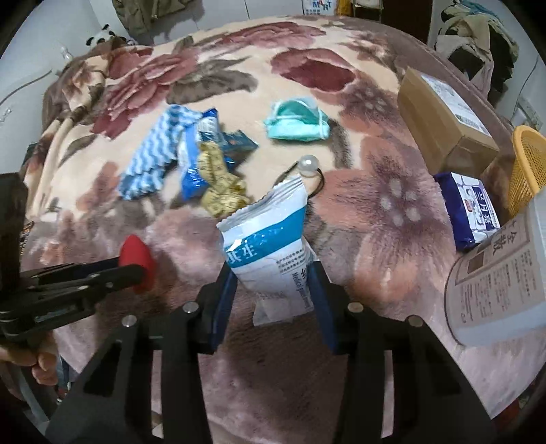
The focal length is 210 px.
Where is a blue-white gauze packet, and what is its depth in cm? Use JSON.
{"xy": [268, 252], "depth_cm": 10.3}
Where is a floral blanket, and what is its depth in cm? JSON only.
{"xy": [378, 227], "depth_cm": 17.8}
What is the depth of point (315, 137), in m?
0.229
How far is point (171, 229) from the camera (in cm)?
22.3
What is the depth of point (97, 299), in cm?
10.1
